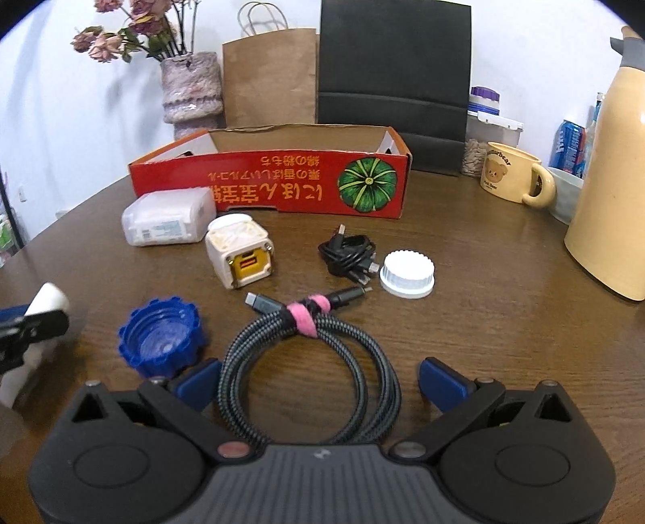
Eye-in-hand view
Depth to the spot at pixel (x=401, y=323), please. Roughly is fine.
Around 7 inches.
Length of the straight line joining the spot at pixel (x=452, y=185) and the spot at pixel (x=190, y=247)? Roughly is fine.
Around 15 inches.
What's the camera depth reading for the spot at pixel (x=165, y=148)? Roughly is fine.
Around 14 inches.
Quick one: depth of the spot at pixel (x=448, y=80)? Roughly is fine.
Around 14 inches.
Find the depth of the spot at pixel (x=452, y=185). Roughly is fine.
Around 16 inches.
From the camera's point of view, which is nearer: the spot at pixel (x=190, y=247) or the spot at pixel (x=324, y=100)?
The spot at pixel (x=190, y=247).
